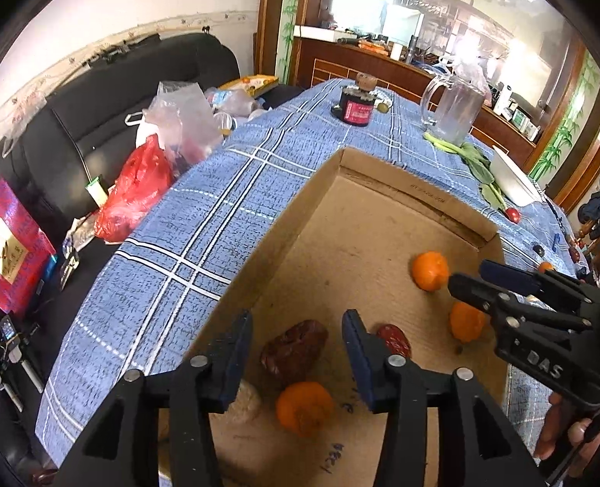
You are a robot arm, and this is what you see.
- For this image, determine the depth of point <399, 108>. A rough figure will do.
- Around 18 inches.
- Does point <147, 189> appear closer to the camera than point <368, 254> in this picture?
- No
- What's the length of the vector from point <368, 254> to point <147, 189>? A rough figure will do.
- About 20 inches.
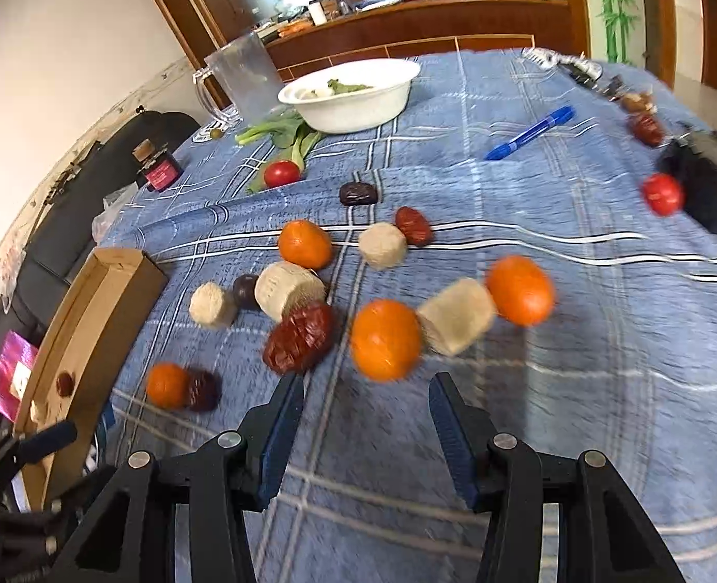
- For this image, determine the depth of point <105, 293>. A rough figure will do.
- Around 12 inches.
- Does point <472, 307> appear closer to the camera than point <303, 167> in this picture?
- Yes
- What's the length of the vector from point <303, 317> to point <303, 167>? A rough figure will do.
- About 7 inches.
